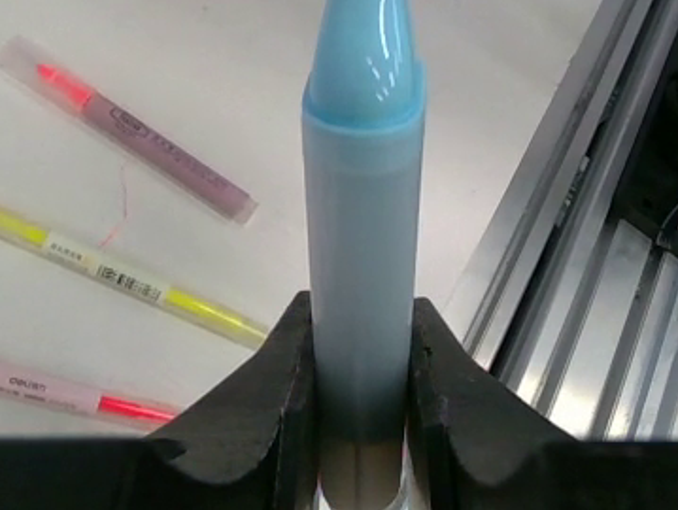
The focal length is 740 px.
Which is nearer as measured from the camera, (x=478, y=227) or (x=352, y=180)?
(x=352, y=180)

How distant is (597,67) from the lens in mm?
435

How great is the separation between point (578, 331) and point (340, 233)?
0.288m

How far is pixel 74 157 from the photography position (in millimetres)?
301

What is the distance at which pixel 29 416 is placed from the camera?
10.29 inches

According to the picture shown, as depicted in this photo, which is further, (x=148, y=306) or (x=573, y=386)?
(x=573, y=386)

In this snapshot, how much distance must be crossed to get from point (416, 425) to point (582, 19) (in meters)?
0.395

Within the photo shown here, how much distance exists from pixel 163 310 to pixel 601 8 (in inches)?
13.41

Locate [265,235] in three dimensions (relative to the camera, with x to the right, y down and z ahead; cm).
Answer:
(-3.1, -0.9, 31.5)

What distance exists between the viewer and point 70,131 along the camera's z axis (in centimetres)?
30.4

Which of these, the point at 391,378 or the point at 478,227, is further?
the point at 478,227

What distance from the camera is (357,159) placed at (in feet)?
0.266

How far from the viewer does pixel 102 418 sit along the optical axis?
26.7 cm

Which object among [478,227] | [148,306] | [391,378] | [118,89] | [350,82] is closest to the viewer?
[350,82]

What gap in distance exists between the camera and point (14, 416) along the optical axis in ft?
0.852

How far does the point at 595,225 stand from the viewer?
1.236 feet

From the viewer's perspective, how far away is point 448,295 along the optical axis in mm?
333

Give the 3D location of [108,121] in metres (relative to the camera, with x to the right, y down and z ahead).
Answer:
(-0.095, -0.055, 0.307)

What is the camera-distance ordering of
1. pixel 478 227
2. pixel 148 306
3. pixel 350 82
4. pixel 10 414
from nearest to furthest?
pixel 350 82 < pixel 10 414 < pixel 148 306 < pixel 478 227

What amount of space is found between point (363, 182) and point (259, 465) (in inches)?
1.28

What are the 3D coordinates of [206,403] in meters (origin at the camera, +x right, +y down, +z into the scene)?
(-0.016, 0.018, 0.094)

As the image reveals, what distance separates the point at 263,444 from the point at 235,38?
0.298 metres

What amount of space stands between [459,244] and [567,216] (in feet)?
0.251
